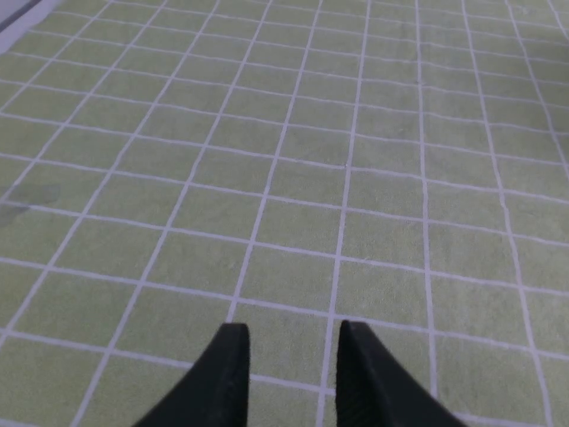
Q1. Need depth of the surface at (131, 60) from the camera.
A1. 45.4 cm

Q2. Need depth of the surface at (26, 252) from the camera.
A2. 29.1 cm

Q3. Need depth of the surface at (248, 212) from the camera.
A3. 32.6 cm

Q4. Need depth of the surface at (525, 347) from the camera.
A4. 26.8 cm

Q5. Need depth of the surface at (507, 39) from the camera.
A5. 53.0 cm

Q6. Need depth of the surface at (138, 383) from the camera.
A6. 23.9 cm

